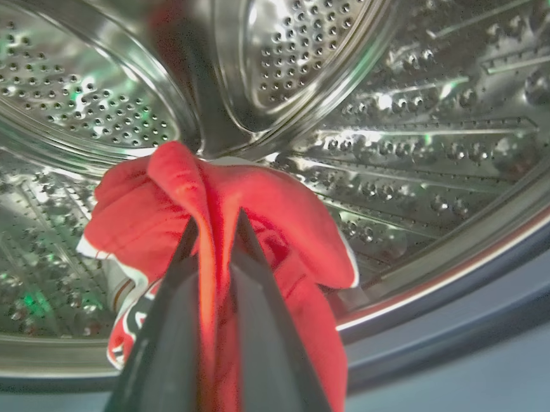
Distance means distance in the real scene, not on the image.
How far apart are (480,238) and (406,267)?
0.147 ft

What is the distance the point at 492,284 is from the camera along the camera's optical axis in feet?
0.523

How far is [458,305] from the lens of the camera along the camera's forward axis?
16.7cm

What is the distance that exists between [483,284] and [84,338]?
0.733 ft

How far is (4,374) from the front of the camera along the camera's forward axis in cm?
14.2

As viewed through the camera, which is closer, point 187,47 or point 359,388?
point 359,388

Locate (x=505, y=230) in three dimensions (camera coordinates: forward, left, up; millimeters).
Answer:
(166, -110, -12)

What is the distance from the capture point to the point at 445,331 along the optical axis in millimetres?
166

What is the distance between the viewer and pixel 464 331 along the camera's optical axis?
6.31 inches

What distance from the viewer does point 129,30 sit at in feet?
1.019

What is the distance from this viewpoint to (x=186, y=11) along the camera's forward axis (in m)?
0.315

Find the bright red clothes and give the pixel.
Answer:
(150, 212)

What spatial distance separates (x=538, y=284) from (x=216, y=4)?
0.347 meters

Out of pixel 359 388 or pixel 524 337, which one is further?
pixel 359 388

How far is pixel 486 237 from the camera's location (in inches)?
6.82

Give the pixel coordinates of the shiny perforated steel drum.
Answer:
[42,104]

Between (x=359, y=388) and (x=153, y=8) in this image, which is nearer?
(x=359, y=388)

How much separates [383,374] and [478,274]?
6.9 cm

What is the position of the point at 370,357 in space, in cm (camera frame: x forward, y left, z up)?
(18.0, -5.0, -8.3)
